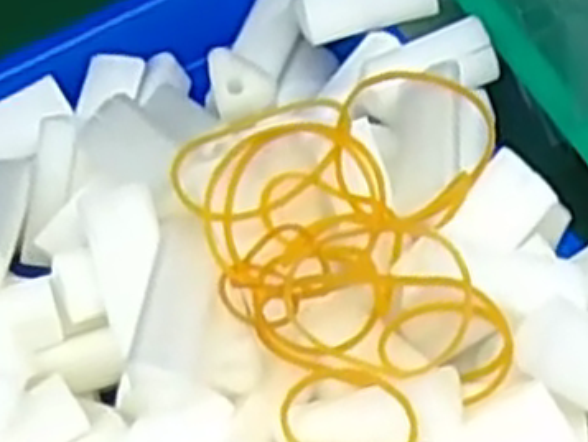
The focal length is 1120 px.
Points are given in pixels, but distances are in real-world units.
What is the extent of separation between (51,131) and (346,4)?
99 mm

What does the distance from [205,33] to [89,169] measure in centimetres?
6.9

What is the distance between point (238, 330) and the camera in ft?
0.920

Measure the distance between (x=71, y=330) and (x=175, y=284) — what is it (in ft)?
0.161

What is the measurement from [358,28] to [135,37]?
0.243 feet

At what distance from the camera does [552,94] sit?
345 millimetres

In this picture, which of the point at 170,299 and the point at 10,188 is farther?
the point at 10,188

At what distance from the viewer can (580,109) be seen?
340 mm

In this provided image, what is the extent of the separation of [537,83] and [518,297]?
3.75 inches

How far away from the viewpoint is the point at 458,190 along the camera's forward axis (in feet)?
0.929

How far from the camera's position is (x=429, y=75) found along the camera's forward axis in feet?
1.023

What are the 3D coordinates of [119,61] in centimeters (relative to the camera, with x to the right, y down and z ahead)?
(-5.7, -5.2, 37.3)

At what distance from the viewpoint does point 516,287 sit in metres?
0.282

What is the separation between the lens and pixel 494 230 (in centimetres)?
28.4

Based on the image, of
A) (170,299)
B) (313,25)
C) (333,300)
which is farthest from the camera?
(313,25)

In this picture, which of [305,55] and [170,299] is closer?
[170,299]

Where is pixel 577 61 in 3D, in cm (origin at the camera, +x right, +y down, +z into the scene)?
(9.0, -5.1, 34.9)

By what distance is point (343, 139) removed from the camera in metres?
0.289

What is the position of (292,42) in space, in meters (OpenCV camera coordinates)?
(0.000, -0.058, 0.363)

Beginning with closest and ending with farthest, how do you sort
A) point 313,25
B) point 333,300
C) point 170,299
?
point 170,299, point 333,300, point 313,25

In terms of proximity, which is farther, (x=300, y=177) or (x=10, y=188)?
(x=10, y=188)

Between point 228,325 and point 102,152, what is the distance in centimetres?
8.3

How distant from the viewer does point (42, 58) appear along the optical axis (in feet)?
1.234
